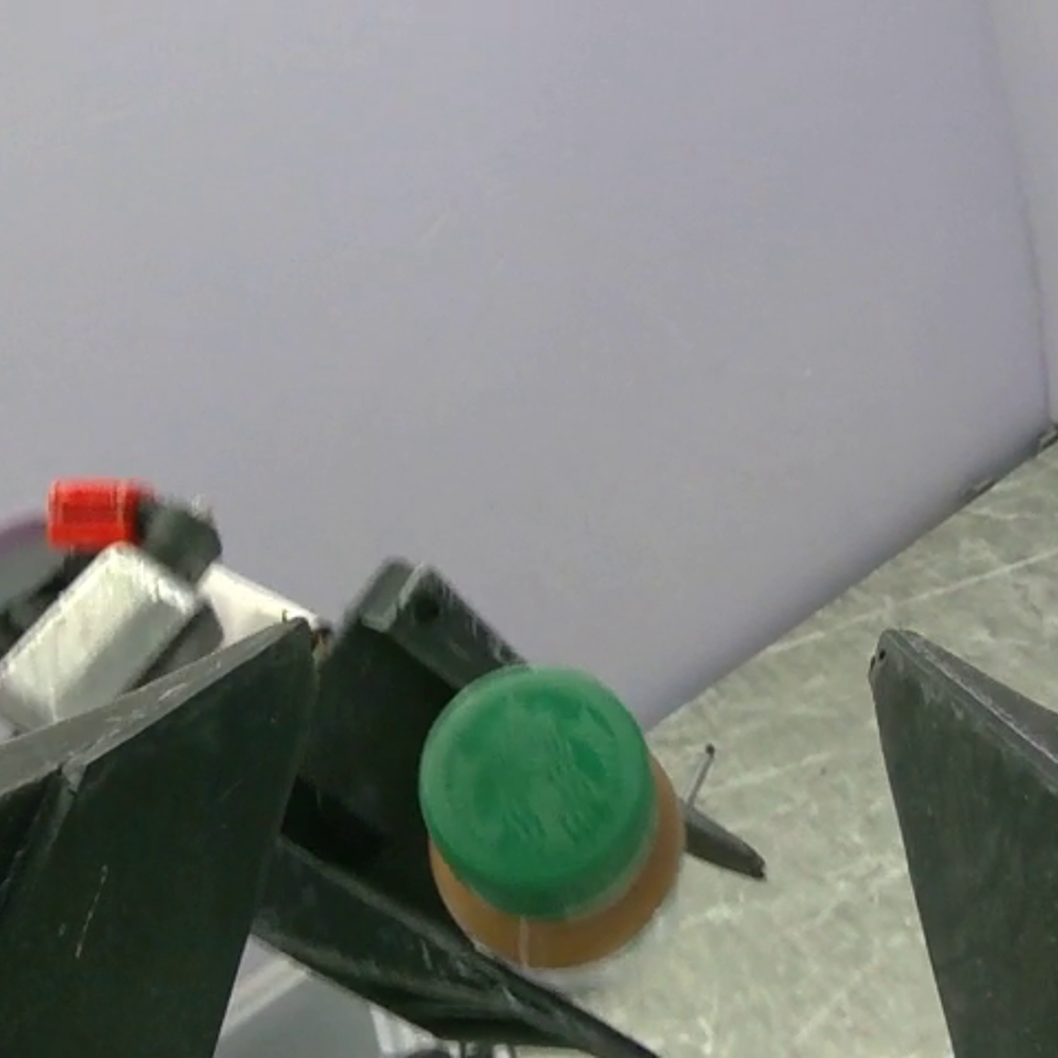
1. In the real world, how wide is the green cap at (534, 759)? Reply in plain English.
About 1.6 in, judging by the image.
